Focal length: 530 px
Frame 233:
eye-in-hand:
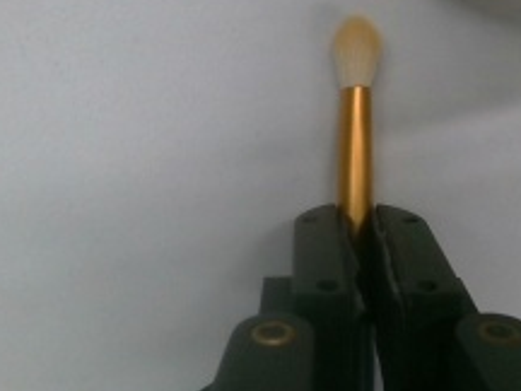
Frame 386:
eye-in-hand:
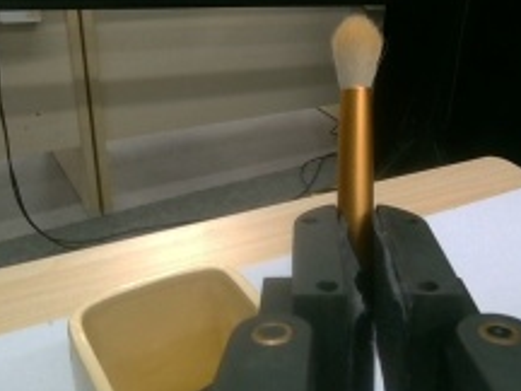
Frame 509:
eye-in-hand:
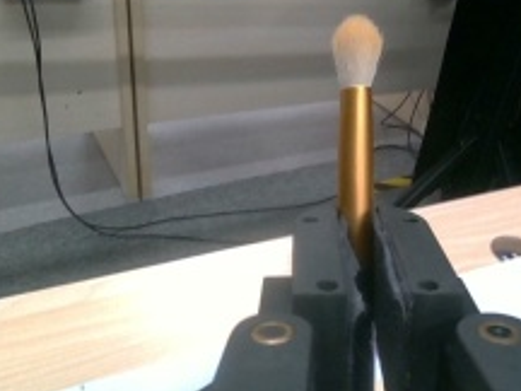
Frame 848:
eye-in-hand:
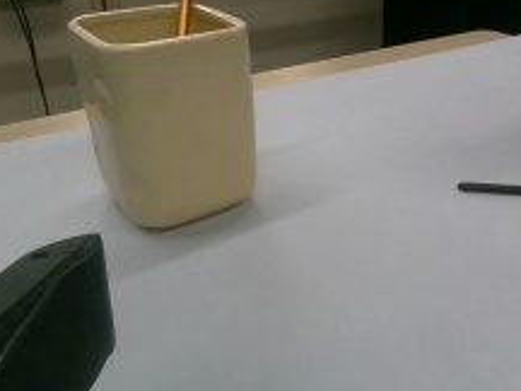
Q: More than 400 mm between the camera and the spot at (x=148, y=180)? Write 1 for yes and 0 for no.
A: 0
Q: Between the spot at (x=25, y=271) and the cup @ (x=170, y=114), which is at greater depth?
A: The cup @ (x=170, y=114).
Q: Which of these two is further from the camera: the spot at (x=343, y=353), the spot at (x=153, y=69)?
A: The spot at (x=153, y=69).
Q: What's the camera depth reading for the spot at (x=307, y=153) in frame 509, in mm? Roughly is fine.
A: 1837 mm.
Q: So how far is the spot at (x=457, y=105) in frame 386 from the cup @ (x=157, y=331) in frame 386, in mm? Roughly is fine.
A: 1448 mm.
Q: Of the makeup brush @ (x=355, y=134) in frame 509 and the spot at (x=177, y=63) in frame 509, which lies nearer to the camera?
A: The makeup brush @ (x=355, y=134) in frame 509.
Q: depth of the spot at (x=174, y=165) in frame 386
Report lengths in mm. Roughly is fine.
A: 1862 mm.
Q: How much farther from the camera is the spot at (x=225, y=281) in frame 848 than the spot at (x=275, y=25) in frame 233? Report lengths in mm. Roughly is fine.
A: 167 mm.
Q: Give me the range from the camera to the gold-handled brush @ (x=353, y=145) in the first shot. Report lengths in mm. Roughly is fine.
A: 107 mm.
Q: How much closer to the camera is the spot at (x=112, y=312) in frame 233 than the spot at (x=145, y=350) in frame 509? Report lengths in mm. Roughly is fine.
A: 207 mm.
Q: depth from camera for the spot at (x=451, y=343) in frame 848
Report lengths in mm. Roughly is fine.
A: 228 mm.
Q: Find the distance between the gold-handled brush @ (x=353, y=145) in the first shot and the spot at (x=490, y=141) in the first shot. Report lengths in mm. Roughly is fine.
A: 31 mm.
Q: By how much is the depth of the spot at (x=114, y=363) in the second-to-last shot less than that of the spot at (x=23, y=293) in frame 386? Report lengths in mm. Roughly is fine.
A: 116 mm.
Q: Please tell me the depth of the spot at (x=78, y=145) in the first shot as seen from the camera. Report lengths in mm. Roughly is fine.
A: 110 mm.
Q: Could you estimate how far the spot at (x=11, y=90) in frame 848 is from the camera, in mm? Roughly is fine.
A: 1414 mm.
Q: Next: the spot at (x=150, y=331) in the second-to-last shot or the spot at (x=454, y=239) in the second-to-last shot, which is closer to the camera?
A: The spot at (x=150, y=331) in the second-to-last shot.
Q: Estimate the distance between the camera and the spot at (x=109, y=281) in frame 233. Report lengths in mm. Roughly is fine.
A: 110 mm.
